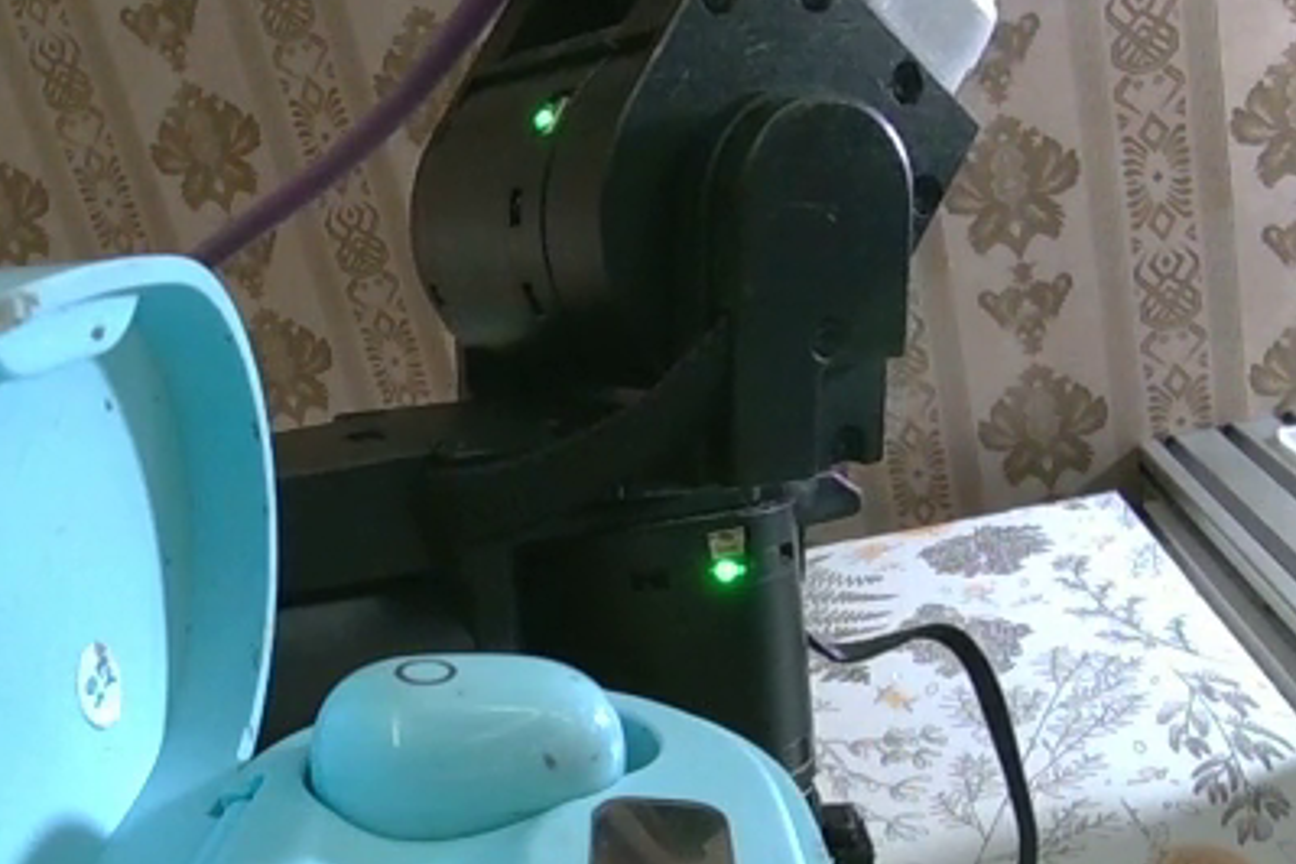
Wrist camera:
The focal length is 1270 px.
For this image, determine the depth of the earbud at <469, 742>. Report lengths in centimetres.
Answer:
Somewhere near 9.0 cm.
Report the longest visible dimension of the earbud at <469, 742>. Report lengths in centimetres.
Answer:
Around 2.3 cm, longest side.
